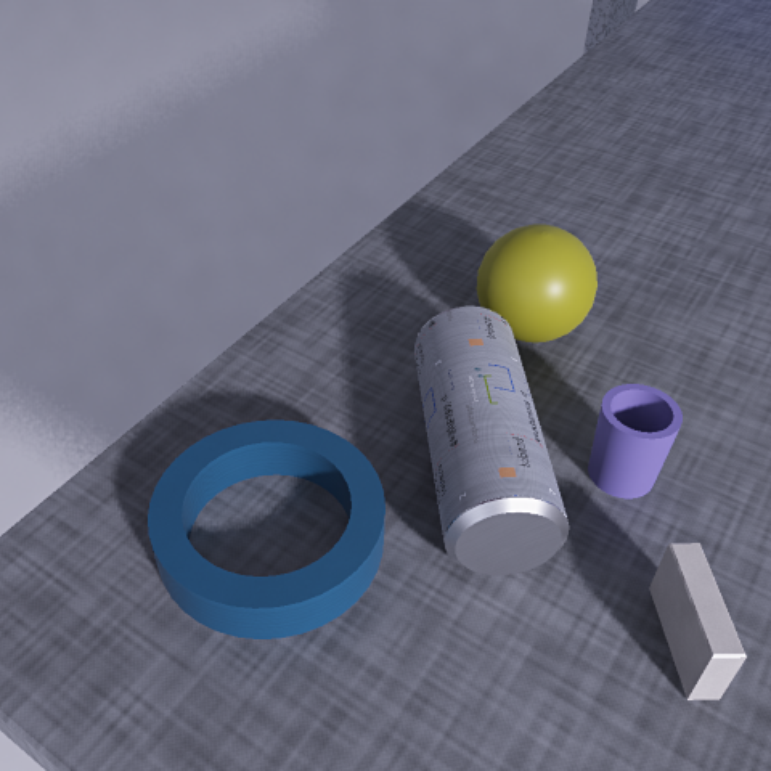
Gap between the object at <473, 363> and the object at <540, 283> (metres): 0.013
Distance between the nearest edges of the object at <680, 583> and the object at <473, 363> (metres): 0.039
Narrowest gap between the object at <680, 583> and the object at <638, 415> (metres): 0.049
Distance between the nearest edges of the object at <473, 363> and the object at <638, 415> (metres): 0.027
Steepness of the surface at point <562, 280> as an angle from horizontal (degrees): 52
